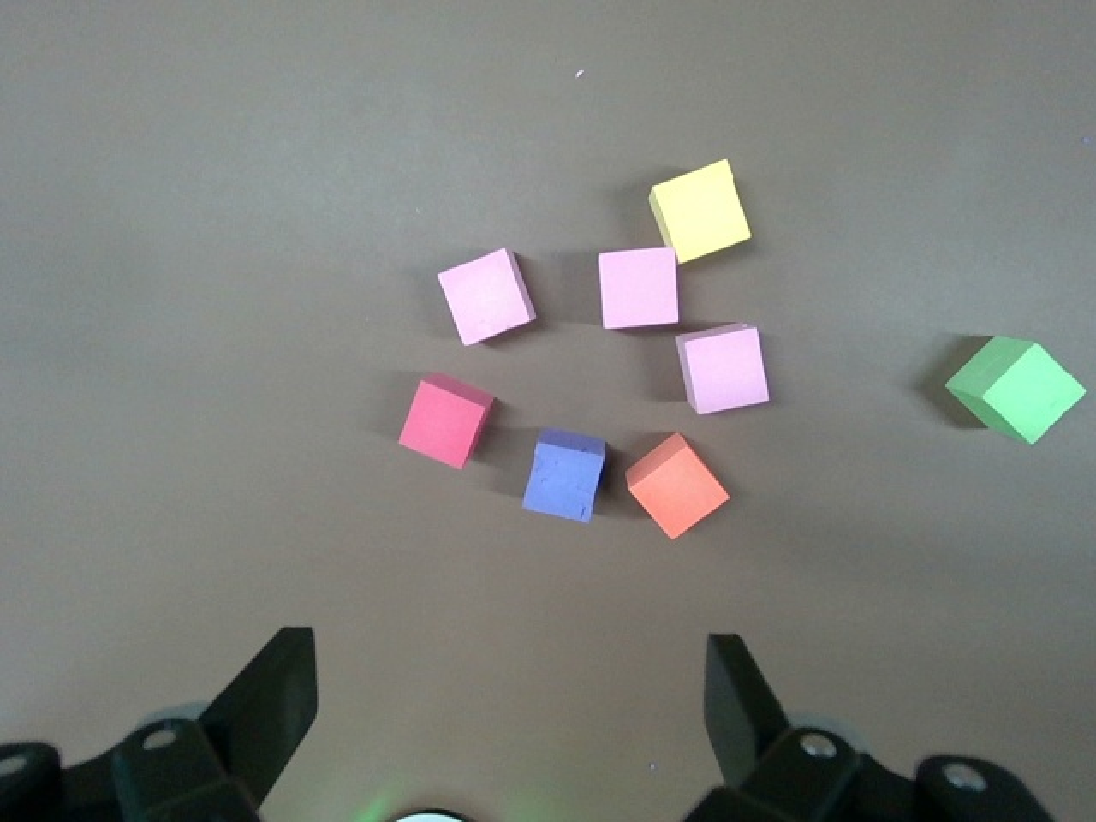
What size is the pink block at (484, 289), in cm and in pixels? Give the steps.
Actual span ≈ 6.2 cm
Edge pixels: (474, 261), (500, 333)
Span in the image = √((500 − 474)² + (333 − 261)²) = 77 px
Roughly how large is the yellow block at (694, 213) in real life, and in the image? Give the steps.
Actual span ≈ 6.3 cm
Edge pixels: (660, 226), (737, 199)
Span in the image = √((737 − 660)² + (226 − 199)²) = 82 px
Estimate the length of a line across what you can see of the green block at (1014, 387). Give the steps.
Actual span ≈ 8.2 cm
Edge pixels: (978, 351), (1052, 425)
Span in the image = √((1052 − 978)² + (425 − 351)²) = 105 px
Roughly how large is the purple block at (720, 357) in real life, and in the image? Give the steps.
Actual span ≈ 6.6 cm
Edge pixels: (715, 329), (731, 408)
Span in the image = √((731 − 715)² + (408 − 329)²) = 81 px
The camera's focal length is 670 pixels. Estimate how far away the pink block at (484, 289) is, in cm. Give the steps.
Depth = focal length × actual span ÷ span in the image = 670 × 6.2 ÷ 77 = 53.9 cm
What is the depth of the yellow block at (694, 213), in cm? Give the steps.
Depth = focal length × actual span ÷ span in the image = 670 × 6.3 ÷ 82 = 51.5 cm
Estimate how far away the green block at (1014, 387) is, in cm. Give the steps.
Depth = focal length × actual span ÷ span in the image = 670 × 8.2 ÷ 105 = 52.3 cm
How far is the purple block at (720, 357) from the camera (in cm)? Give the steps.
Depth = focal length × actual span ÷ span in the image = 670 × 6.6 ÷ 81 = 54.6 cm
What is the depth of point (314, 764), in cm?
70.6
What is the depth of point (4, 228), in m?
0.61
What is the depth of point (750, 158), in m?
0.57
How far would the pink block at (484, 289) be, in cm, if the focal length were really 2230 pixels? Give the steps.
Depth = focal length × actual span ÷ span in the image = 2230 × 6.2 ÷ 77 = 179.6 cm
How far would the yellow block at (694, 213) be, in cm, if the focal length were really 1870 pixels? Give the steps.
Depth = focal length × actual span ÷ span in the image = 1870 × 6.3 ÷ 82 = 143.7 cm
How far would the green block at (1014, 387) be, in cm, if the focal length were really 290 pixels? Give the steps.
Depth = focal length × actual span ÷ span in the image = 290 × 8.2 ÷ 105 = 22.6 cm
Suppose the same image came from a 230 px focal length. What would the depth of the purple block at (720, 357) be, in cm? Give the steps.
Depth = focal length × actual span ÷ span in the image = 230 × 6.6 ÷ 81 = 18.7 cm
